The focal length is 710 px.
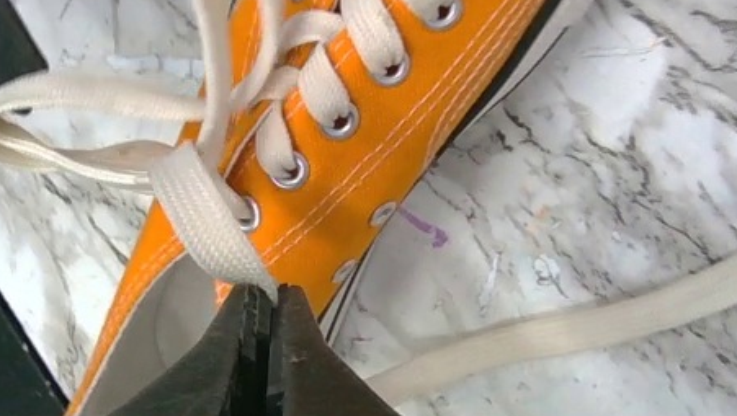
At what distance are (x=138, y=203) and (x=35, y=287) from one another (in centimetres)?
7.9

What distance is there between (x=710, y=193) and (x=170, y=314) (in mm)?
146

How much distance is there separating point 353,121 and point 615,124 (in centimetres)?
7.4

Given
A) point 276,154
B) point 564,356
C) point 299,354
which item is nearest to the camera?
point 299,354

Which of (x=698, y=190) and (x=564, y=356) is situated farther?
(x=564, y=356)

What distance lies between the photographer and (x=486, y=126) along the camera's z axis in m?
0.208

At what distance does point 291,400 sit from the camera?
83mm

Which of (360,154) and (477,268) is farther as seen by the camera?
(477,268)

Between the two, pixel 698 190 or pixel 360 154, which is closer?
pixel 360 154

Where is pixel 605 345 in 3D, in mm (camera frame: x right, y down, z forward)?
(66, 39, 207)

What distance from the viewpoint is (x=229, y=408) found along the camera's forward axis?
0.272 ft

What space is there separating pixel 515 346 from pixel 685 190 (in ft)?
0.215

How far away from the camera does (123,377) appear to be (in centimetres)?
19.9

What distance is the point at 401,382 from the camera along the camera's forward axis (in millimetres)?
236

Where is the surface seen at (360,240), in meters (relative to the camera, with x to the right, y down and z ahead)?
(-0.003, 0.008, 0.181)

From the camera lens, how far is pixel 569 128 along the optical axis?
199 millimetres

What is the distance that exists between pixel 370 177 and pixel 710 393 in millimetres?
110

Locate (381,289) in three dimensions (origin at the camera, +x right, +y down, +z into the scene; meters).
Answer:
(0.004, 0.027, 0.232)

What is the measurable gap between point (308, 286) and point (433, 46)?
2.61 inches

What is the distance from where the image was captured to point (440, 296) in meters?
0.224

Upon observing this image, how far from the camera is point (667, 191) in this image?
0.630ft

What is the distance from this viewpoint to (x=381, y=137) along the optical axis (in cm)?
16.7

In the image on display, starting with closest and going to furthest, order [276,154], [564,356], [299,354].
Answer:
[299,354]
[276,154]
[564,356]
